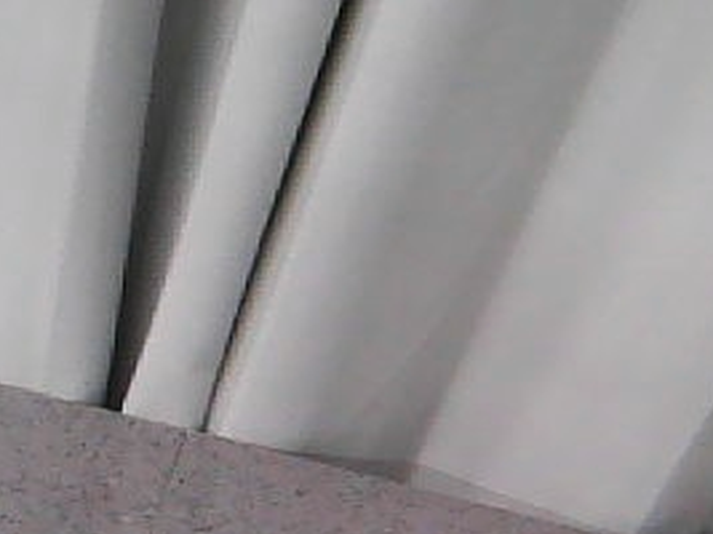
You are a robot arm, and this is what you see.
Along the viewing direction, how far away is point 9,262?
The range from the camera to point 9,262 is 63.3 centimetres.
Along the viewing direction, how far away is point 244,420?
The range from the camera to point 244,420 is 67.0 centimetres.
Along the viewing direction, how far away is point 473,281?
The range from the camera to point 473,281 is 66.3 centimetres.
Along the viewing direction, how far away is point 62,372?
The range from the camera to point 62,372 is 66.2 centimetres.
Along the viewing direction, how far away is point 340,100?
The range from the camera to point 340,100 is 56.6 centimetres.
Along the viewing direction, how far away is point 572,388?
The range from the camera to point 572,388 is 67.2 centimetres.
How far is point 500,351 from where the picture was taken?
Measured from the camera, point 500,351 is 68.7 centimetres away.
